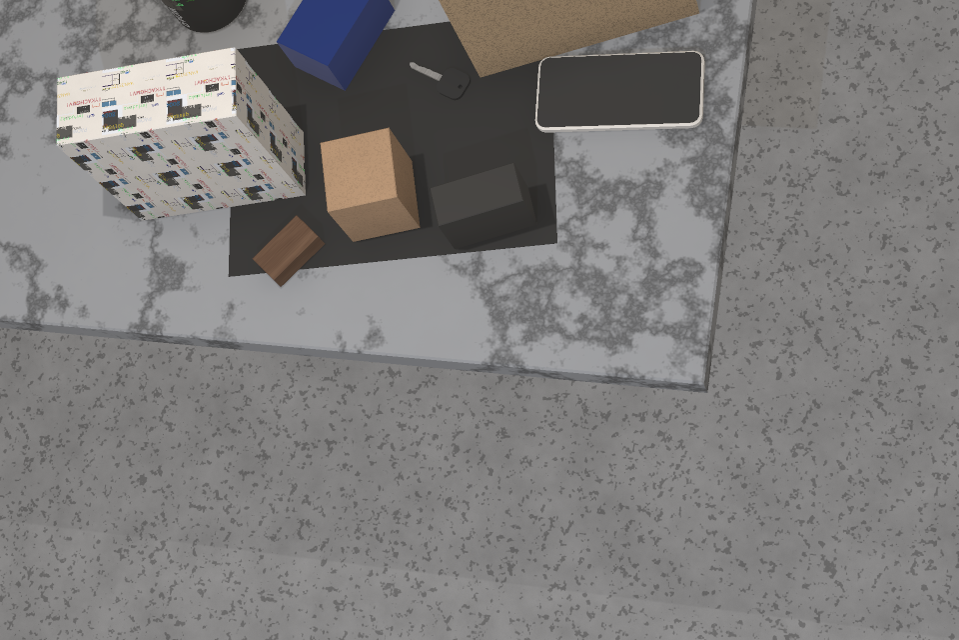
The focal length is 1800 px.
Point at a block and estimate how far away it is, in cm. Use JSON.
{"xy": [289, 251], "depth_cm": 156.5}
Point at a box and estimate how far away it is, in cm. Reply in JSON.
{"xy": [370, 185], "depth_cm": 150.5}
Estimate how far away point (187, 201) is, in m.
1.596
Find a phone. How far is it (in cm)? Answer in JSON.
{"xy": [620, 92], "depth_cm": 155.1}
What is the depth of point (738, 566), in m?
2.117
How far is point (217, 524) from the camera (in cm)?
228.6
